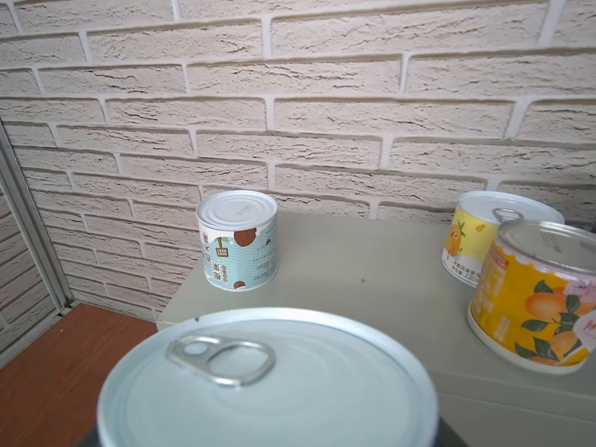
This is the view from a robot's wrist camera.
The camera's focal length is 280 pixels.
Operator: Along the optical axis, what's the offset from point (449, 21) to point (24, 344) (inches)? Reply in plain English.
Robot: The range offset of point (24, 344) beyond point (449, 21) is 11.5 inches.
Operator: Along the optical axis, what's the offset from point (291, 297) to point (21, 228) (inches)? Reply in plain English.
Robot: The range offset of point (21, 228) beyond point (291, 297) is 14.4 inches.
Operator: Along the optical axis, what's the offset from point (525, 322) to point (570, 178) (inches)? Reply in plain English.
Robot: The range offset of point (570, 178) beyond point (525, 322) is 7.8 inches.
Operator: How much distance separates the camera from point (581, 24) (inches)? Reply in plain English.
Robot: Seen from the camera, point (581, 24) lies at a depth of 12.8 inches.
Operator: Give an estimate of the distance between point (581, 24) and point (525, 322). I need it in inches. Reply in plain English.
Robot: The real-world distance between point (581, 24) and point (525, 322) is approximately 12.6 inches.
